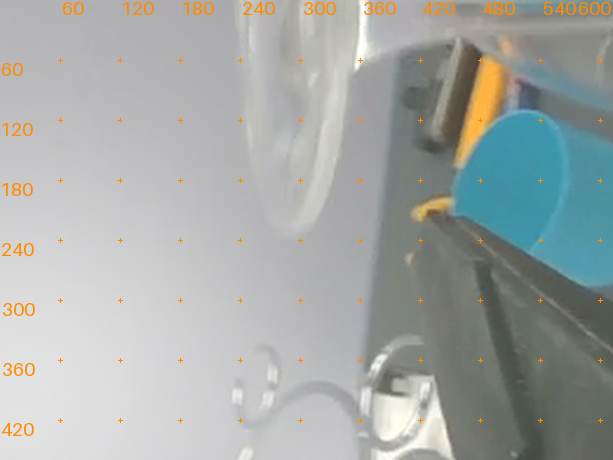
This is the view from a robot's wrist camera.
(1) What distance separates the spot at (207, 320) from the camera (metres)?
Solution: About 0.780 m.
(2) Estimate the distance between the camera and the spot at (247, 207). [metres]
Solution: About 0.809 m.
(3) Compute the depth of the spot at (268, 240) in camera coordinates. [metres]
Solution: About 0.814 m.
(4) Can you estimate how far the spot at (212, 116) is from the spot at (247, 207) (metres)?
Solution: About 0.086 m.
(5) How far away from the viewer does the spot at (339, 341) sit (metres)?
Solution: About 0.832 m.
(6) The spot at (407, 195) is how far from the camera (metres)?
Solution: About 0.786 m.
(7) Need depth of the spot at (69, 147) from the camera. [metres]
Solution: About 0.744 m.
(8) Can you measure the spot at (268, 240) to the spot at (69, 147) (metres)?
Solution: About 0.192 m.
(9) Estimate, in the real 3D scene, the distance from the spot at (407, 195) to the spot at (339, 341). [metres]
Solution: About 0.145 m.
